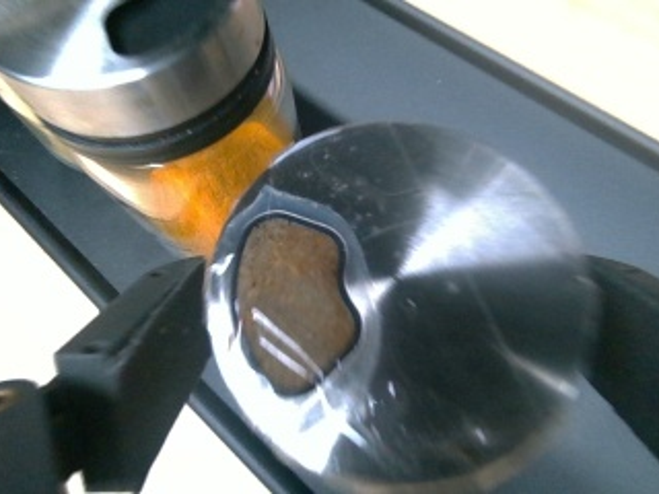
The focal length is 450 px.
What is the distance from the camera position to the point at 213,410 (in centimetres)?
19.2

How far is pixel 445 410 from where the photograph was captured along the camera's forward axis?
0.07 m

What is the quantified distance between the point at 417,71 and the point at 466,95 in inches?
1.26

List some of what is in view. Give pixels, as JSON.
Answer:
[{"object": "small glass spice jar", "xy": [404, 309]}]

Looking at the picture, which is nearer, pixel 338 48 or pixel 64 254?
pixel 64 254

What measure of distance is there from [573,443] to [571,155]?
0.453 ft

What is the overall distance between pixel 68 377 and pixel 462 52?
0.846 feet

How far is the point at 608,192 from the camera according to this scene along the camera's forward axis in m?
0.21

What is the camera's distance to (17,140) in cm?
25.4

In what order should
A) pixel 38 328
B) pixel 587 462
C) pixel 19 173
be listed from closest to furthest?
1. pixel 587 462
2. pixel 38 328
3. pixel 19 173

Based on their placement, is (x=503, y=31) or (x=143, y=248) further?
(x=503, y=31)

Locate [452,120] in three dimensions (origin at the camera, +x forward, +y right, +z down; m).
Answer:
(0.238, 0.066, -0.068)

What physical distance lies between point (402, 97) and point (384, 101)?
11 millimetres

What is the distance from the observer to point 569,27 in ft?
0.85

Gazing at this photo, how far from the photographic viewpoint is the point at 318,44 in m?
0.27

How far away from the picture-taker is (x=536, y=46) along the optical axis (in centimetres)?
25.4

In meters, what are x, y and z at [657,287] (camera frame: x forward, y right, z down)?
(0.078, 0.060, 0.007)

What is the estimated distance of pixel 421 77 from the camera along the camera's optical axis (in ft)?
0.82
